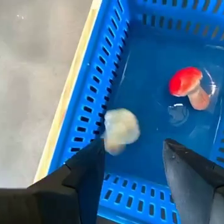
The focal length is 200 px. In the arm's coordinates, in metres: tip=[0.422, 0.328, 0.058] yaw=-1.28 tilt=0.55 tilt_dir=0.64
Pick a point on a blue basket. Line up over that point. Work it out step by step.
Blue basket: at (104, 99)
Spot straight below the gripper: (143, 148)
Error right in the image ≈ -0.029 m
Error up in the image ≈ 0.037 m
Image right, in the arm's axes = (cos(yaw), sin(yaw)) = (cos(-1.28), sin(-1.28)) = (0.287, -0.958)
Image up, in the arm's axes = (-sin(yaw), cos(yaw)) = (0.958, 0.287)
Move = error right × image right + error up × image up = -0.029 × (0.287, -0.958) + 0.037 × (0.958, 0.287) = (0.027, 0.038) m
New position = tip + move = (0.422, 0.328) + (0.027, 0.038) = (0.449, 0.366) m
Length of the move = √(0.027² + 0.038²) = 0.047 m
Lined up before the move (within 0.02 m)? 0.047 ≥ 0.02, so no
